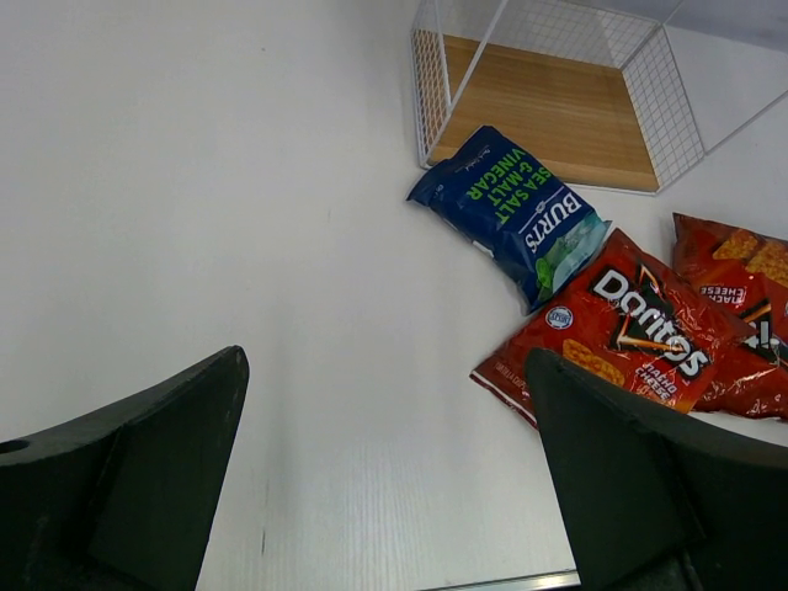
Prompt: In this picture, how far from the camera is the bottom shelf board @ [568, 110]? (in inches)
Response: Relative to the camera, the bottom shelf board @ [568, 110] sits at a depth of 22.6 in.

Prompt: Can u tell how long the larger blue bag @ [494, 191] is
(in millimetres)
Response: The length of the larger blue bag @ [494, 191] is about 166 mm.

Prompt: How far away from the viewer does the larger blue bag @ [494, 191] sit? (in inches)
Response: The distance from the camera to the larger blue bag @ [494, 191] is 17.8 in.

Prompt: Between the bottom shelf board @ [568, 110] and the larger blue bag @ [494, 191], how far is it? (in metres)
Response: A string stretched from the larger blue bag @ [494, 191] to the bottom shelf board @ [568, 110] would measure 0.211 m.

